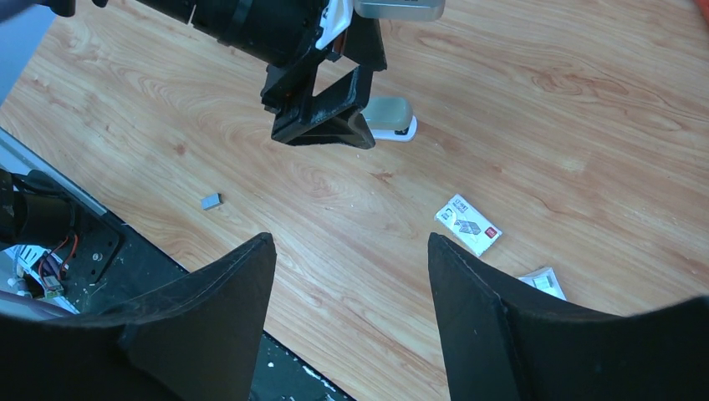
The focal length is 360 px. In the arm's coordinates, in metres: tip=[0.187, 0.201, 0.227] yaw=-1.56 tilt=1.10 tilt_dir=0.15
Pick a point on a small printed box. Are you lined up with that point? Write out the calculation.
Small printed box: pixel (467, 224)
Going straight down, the gripper lands at: (403, 261)
Error right in the image ~ 0.061 m
Error up in the image ~ 0.031 m
Image right, in the arm's axes = (cos(yaw), sin(yaw)) = (cos(-1.56), sin(-1.56)) = (0.011, -1.000)
Image up, in the arm's axes = (-sin(yaw), cos(yaw)) = (1.000, 0.011)
Move = error right * image right + error up * image up = 0.061 * (0.011, -1.000) + 0.031 * (1.000, 0.011) = (0.032, -0.061) m
Target = tip + move = (0.187, 0.201) + (0.032, -0.061) = (0.219, 0.140) m
Length of the move = sqrt(0.032**2 + (-0.061)**2) = 0.069 m
Lined up (within 0.02 m)? 0.069 >= 0.02, so no
